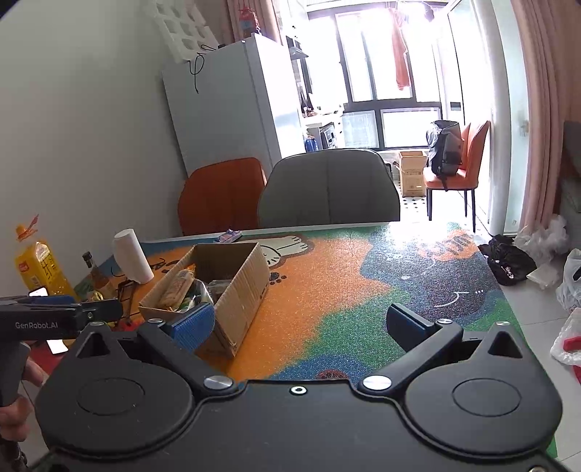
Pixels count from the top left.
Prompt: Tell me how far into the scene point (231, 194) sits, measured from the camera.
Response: Depth: 1131 mm.

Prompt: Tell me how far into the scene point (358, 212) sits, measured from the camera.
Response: Depth: 852 mm.

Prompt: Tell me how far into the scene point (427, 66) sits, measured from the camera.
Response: Depth: 2422 mm.

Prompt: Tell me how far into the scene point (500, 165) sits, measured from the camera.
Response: Depth: 1435 mm.

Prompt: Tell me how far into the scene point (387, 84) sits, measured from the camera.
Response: Depth: 2689 mm.

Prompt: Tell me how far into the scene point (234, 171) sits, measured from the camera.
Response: Depth: 1116 mm.

